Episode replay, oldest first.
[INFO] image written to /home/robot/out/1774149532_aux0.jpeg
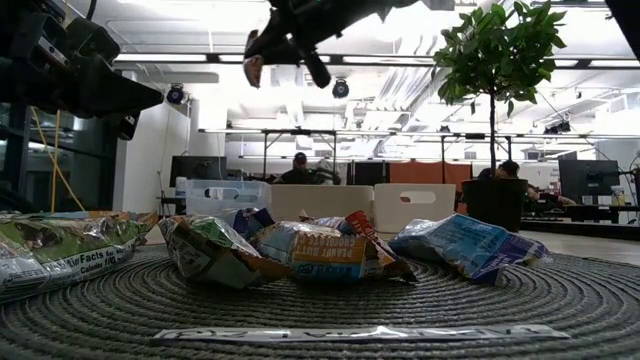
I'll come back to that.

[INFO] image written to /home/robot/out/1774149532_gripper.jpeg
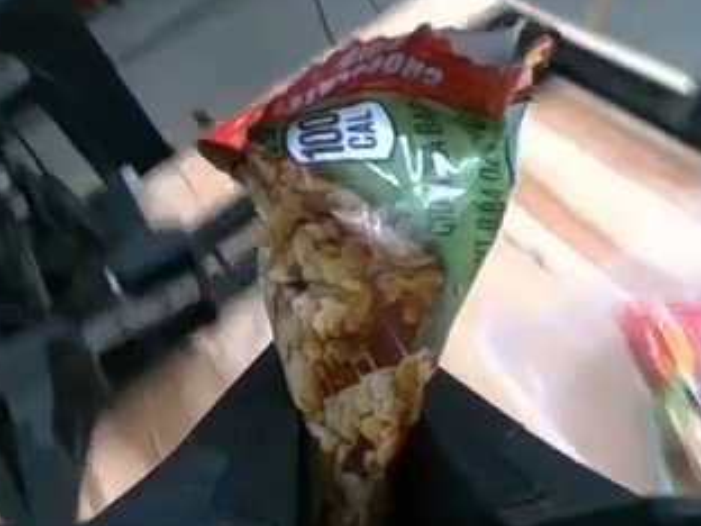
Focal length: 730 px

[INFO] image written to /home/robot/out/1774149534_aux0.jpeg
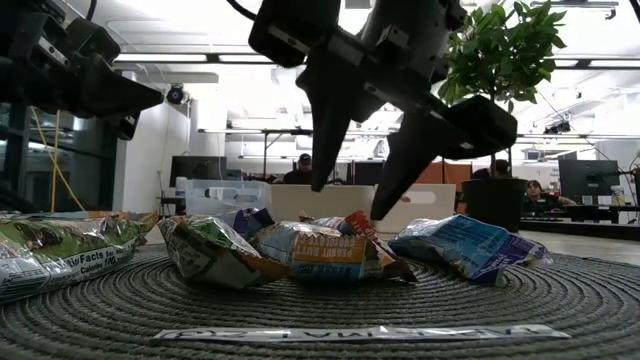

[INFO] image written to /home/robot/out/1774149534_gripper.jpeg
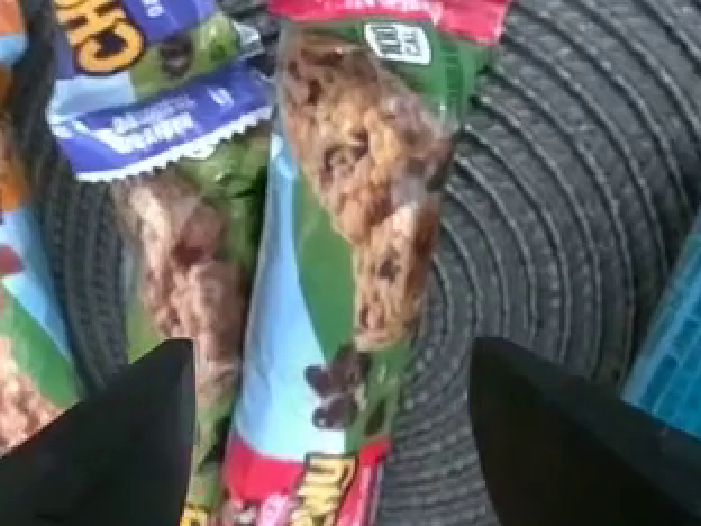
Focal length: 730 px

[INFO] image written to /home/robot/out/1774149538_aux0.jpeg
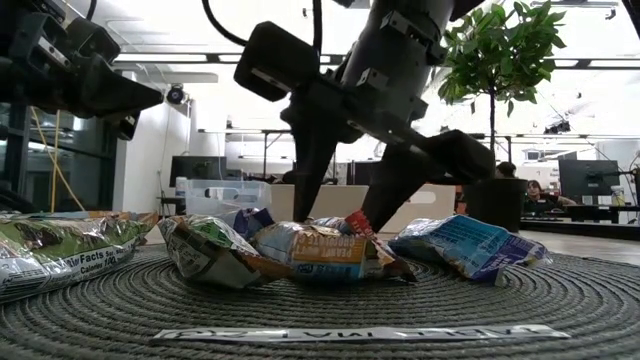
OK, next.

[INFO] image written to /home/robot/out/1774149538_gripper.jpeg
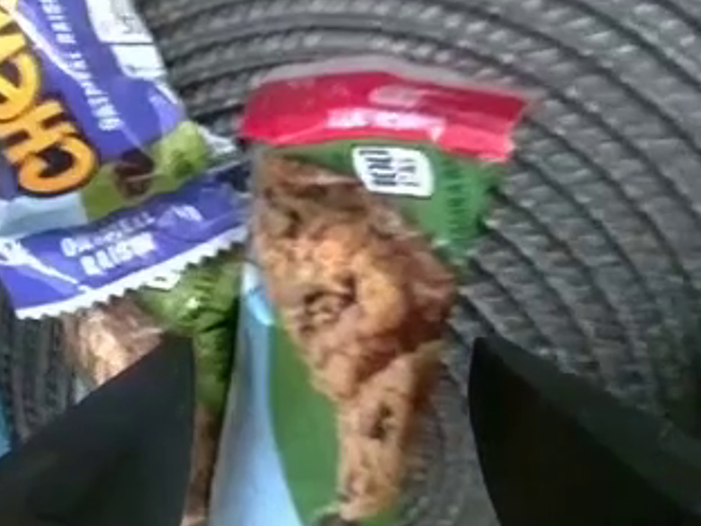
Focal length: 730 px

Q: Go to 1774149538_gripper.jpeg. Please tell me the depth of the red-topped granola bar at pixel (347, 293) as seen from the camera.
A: Approximately 0.094 metres.
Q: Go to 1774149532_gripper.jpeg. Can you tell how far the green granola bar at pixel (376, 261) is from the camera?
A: It's roughly 0.077 metres from the lens.
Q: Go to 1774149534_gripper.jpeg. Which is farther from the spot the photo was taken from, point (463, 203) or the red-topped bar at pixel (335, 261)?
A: Farther: point (463, 203)
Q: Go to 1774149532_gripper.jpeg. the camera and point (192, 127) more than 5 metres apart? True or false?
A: False
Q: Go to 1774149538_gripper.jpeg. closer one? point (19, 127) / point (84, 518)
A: Looks like point (84, 518).
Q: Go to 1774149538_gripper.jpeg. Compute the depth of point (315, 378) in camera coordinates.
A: Roughly 0.098 metres from the viewpoint.
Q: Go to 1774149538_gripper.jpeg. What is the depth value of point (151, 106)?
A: Close to 0.106 metres.
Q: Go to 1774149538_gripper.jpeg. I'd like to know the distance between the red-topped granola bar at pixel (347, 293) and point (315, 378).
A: Close to 0.013 metres.
